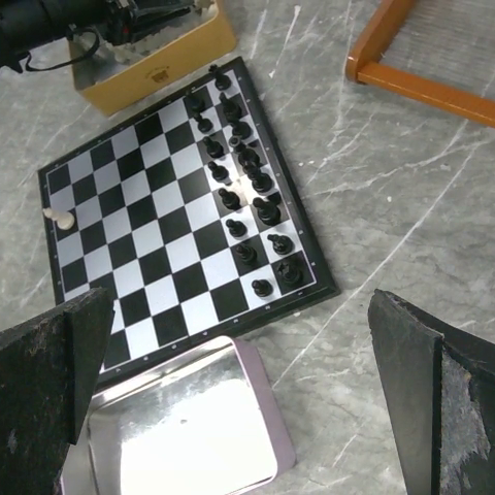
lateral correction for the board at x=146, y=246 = left
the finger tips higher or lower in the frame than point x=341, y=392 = higher
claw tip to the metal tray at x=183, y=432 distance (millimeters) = 299
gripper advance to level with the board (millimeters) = 210
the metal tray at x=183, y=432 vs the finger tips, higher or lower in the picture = lower
